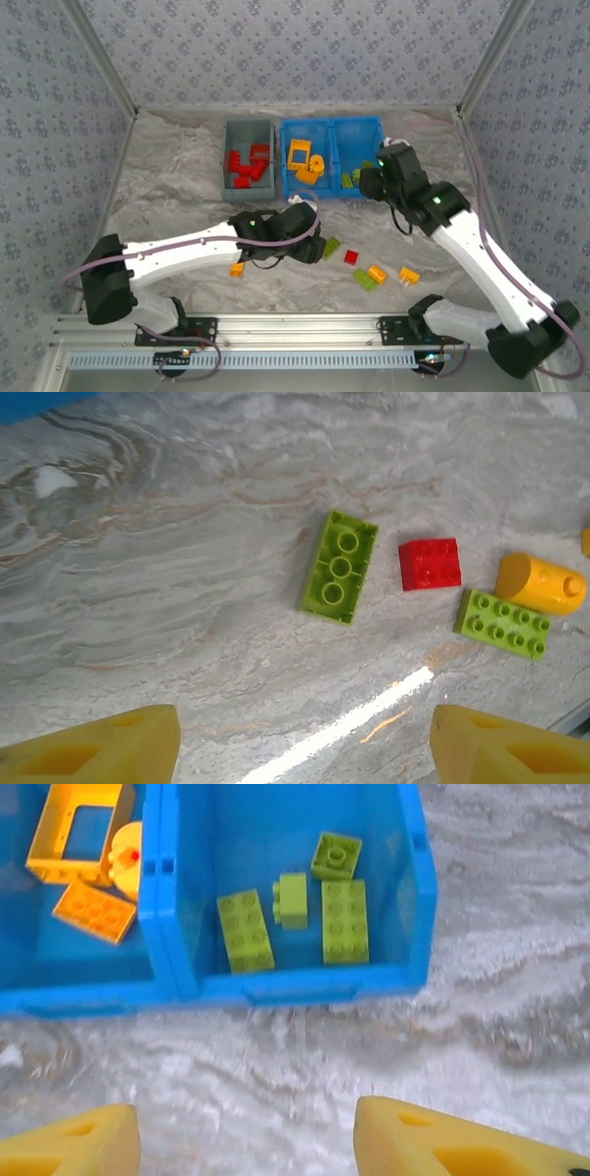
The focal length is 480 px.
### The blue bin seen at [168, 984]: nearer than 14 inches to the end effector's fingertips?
yes

